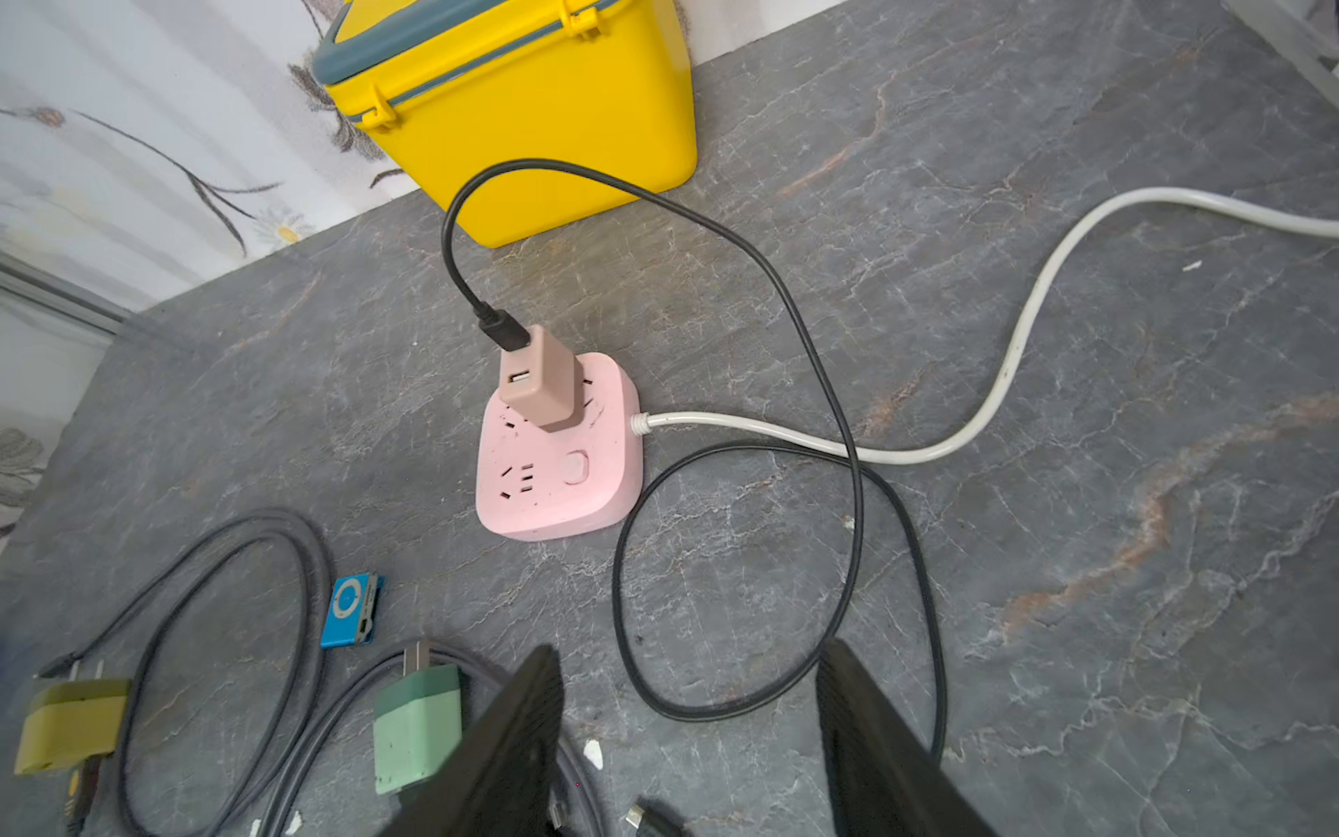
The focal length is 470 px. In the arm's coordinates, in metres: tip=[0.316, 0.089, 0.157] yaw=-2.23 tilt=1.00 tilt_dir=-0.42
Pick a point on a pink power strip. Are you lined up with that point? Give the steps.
Pink power strip: pixel (560, 483)
Spot straight below the gripper: (793, 676)
Gap right in the picture ~ -0.114 m
Gap up in the picture ~ 0.088 m
Picture right, in the arm's axes = (cos(yaw), sin(yaw)) = (cos(-2.23), sin(-2.23)) = (-0.612, -0.790)
Picture up, in the arm's axes = (-sin(yaw), cos(yaw)) = (0.790, -0.612)
Move = gap right * picture right + gap up * picture up = -0.114 * (-0.612, -0.790) + 0.088 * (0.790, -0.612) = (0.139, 0.036) m
New position = tip + move = (0.316, 0.089) + (0.139, 0.036) = (0.455, 0.125) m
Distance to move = sqrt(0.139**2 + 0.036**2) = 0.144 m
Lined up (within 0.02 m)? 0.144 >= 0.02, so no
